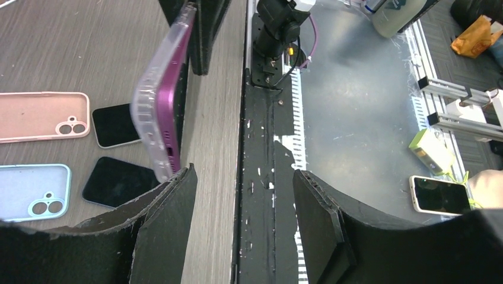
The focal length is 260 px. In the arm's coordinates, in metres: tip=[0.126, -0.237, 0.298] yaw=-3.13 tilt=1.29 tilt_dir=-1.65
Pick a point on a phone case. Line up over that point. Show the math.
Phone case: at (44, 115)
Spot straight below the gripper: (195, 222)
Error right in the picture: about -0.239 m
Error up in the picture: about 0.148 m
Picture right, in the arm's axes = (cos(yaw), sin(yaw)) = (cos(-3.13), sin(-3.13)) = (-1.000, -0.012)
Picture up, in the arm's axes = (-sin(yaw), cos(yaw)) = (0.012, -1.000)
Move = error right * picture right + error up * picture up = -0.239 * (-1.000, -0.012) + 0.148 * (0.012, -1.000) = (0.241, -0.145) m
Goal = tip + move = (0.126, -0.237) + (0.241, -0.145) = (0.367, -0.382) m
Distance to move = sqrt(0.241^2 + (-0.145)^2) = 0.281 m
Lined up before moving (within 0.02 m)? 0.281 >= 0.02, so no
